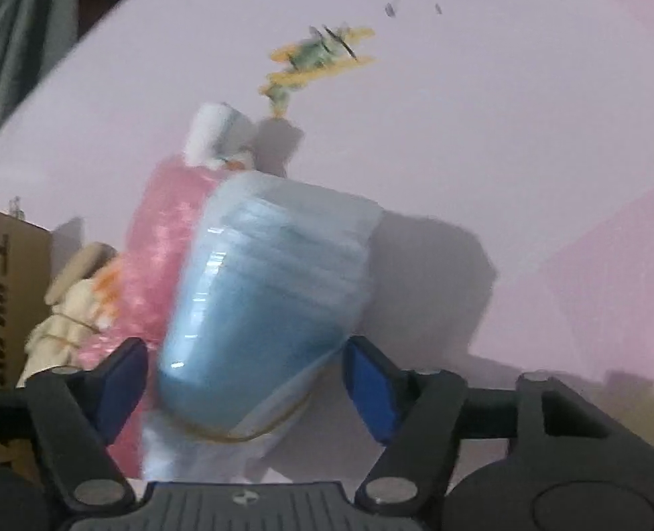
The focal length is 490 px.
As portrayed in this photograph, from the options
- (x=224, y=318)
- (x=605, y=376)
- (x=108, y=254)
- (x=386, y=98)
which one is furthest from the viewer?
(x=108, y=254)

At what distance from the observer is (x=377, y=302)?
19.0 centimetres

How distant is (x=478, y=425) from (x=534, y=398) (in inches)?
0.47

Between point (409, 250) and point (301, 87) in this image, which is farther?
point (301, 87)

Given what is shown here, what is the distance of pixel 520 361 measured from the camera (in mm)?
157

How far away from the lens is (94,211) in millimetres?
309

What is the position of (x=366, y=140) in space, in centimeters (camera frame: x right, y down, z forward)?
(1.8, -5.3, 20.9)

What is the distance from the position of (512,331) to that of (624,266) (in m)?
0.044

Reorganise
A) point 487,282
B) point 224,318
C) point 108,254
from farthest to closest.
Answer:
point 108,254 → point 487,282 → point 224,318

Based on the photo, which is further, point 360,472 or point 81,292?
point 81,292

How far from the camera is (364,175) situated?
0.675 ft

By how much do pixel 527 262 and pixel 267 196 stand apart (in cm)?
9.9

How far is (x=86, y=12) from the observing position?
1044 millimetres

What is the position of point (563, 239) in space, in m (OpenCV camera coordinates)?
(0.082, -0.007, 0.158)

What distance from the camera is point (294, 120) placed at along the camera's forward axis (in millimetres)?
234

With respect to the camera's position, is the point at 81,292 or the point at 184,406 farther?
the point at 81,292

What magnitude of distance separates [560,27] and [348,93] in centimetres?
10.1

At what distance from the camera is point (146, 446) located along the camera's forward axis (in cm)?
11.8

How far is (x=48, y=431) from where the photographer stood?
67 millimetres

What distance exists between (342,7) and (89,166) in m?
0.213

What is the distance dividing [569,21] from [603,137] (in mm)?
55

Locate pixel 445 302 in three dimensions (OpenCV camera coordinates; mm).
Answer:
(43, 13, 175)

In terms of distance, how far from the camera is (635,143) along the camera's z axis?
150 millimetres
